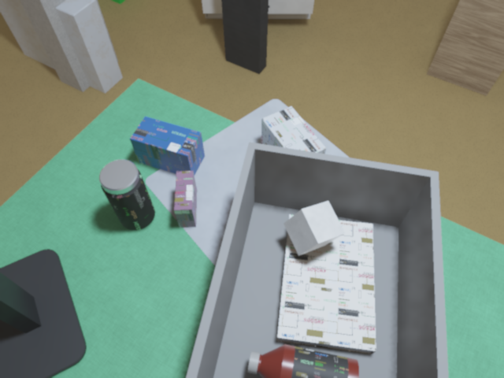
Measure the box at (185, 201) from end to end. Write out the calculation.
Actual size ≈ 10.4 cm
Edges: (185, 171), (185, 227)
Size in the image = 227 - 171 = 56 px
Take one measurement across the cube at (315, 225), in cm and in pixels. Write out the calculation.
Actual size ≈ 8.4 cm
Edges: (291, 238), (336, 215)
Size in the image = √((336 - 291)² + (238 - 215)²) = 51 px
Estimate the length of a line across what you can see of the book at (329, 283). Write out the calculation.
Actual size ≈ 15.1 cm
Edges: (282, 279), (373, 288)
Size in the image = √((373 - 282)² + (288 - 279)²) = 91 px
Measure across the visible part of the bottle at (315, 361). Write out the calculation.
Actual size ≈ 15.5 cm
Edges: (250, 361), (357, 361)
Size in the image = 357 - 250 = 107 px
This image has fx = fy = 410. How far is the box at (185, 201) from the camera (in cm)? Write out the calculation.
Depth = focal length × actual size / size in the image = 410 × 10.4 / 56 = 76.1 cm
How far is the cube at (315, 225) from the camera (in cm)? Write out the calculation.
Depth = focal length × actual size / size in the image = 410 × 8.4 / 51 = 67.5 cm
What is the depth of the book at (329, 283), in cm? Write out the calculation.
Depth = focal length × actual size / size in the image = 410 × 15.1 / 91 = 68.0 cm
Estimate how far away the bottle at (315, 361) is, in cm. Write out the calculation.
Depth = focal length × actual size / size in the image = 410 × 15.5 / 107 = 59.4 cm
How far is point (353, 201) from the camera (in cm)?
73.8
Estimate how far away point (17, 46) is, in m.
2.246
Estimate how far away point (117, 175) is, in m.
0.677
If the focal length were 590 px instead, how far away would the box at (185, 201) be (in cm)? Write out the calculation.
Depth = focal length × actual size / size in the image = 590 × 10.4 / 56 = 109.6 cm
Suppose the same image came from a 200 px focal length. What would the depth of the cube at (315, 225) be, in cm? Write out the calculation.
Depth = focal length × actual size / size in the image = 200 × 8.4 / 51 = 32.9 cm
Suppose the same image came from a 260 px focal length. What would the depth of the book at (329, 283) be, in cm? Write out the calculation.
Depth = focal length × actual size / size in the image = 260 × 15.1 / 91 = 43.1 cm
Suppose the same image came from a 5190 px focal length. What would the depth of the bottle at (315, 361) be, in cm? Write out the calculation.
Depth = focal length × actual size / size in the image = 5190 × 15.5 / 107 = 751.8 cm
